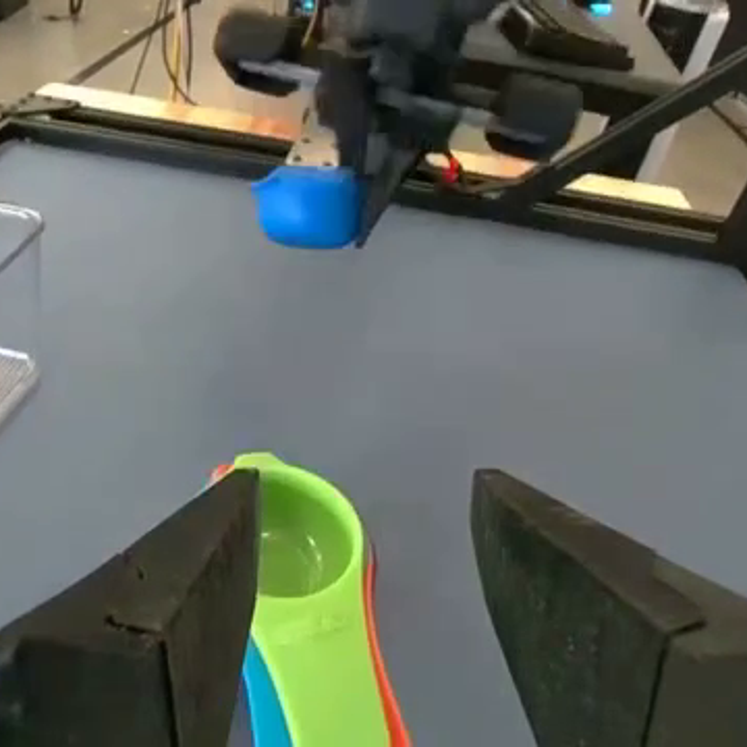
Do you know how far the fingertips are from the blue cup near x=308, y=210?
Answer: 10.3 inches
